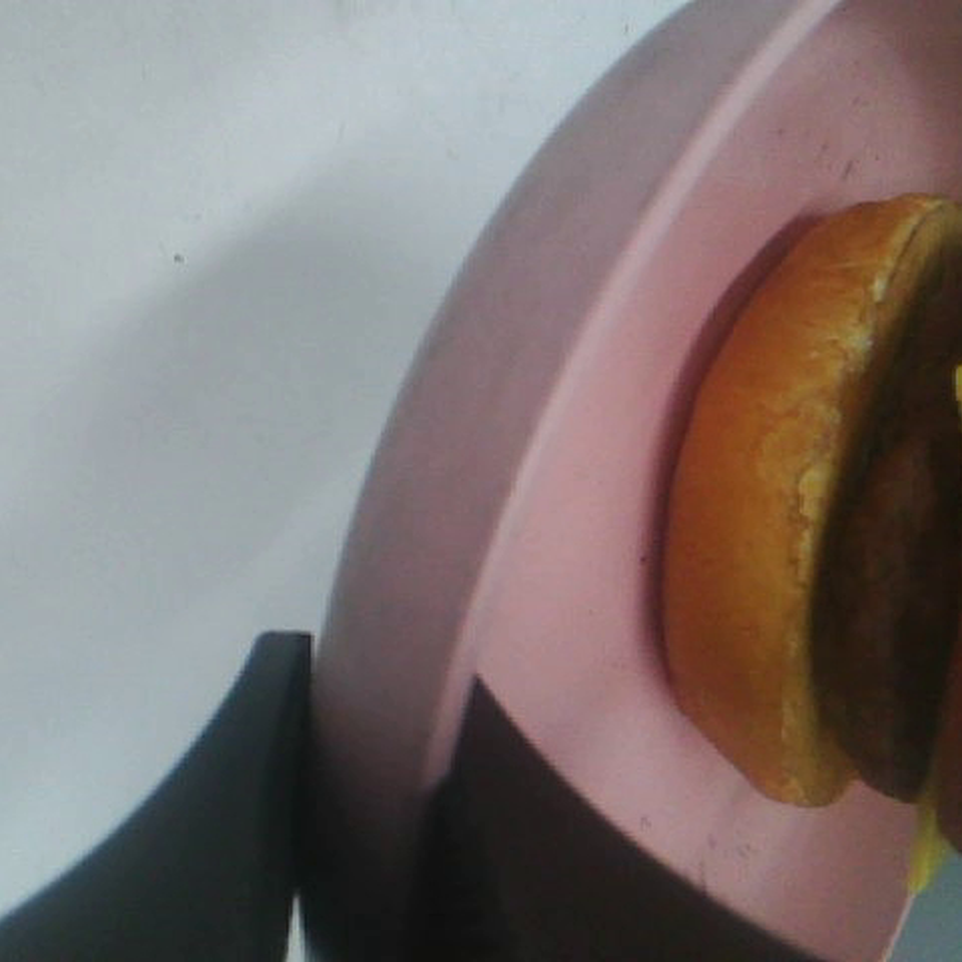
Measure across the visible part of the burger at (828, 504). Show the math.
Actual size ~ 8.7 cm
Opposite edges: (787, 802), (870, 203)
Size in pixels = sqrt((870 - 787)**2 + (802 - 203)**2) = 605 px
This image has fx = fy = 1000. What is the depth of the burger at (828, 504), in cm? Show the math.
Distance from the camera = focal length * actual size / size in pixels = 1000 * 8.7 / 605 = 14.4 cm
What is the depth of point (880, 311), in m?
0.130
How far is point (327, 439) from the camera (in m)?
0.327
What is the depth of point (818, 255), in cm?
13.7
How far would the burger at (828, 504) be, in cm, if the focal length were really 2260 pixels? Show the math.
Distance from the camera = focal length * actual size / size in pixels = 2260 * 8.7 / 605 = 32.5 cm
